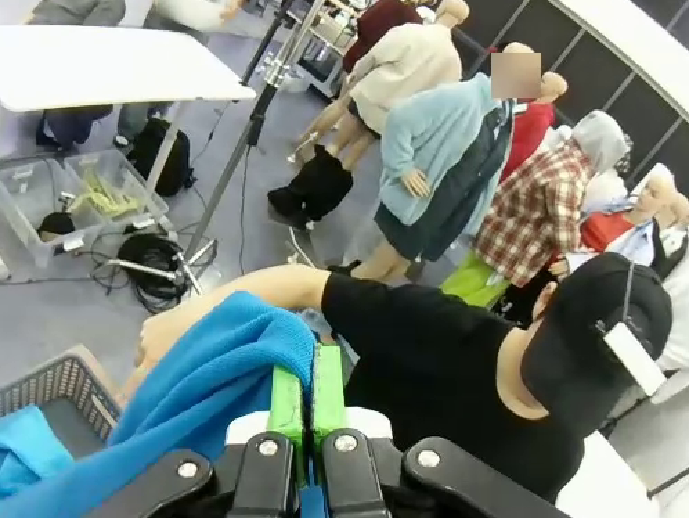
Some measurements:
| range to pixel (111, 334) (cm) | 191 |
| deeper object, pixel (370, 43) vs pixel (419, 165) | pixel (370, 43) |
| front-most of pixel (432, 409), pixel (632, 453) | pixel (432, 409) |
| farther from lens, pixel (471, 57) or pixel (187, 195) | pixel (471, 57) |
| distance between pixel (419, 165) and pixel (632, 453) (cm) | 263 |
